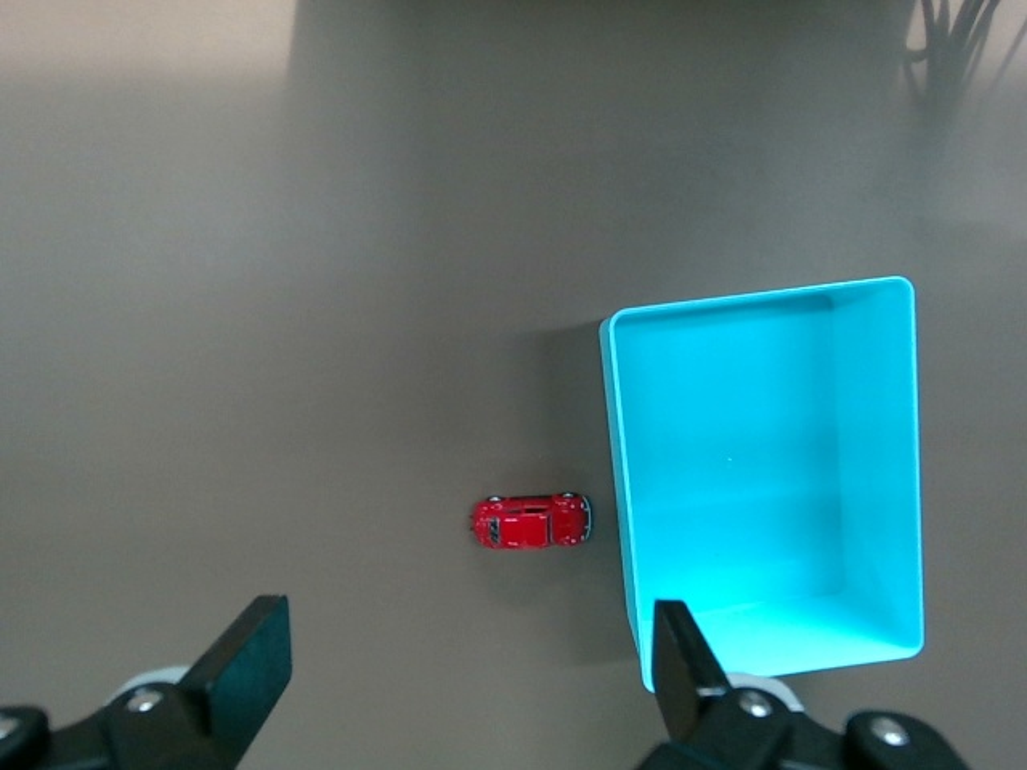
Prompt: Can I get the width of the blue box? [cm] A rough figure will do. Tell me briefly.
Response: The blue box measures 24 centimeters across.

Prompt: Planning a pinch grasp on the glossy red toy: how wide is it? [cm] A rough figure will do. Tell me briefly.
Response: In reality, the glossy red toy is 4 centimeters wide.

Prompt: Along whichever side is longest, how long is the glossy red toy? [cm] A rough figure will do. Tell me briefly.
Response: The physical length of the glossy red toy comes to roughly 11 centimeters.

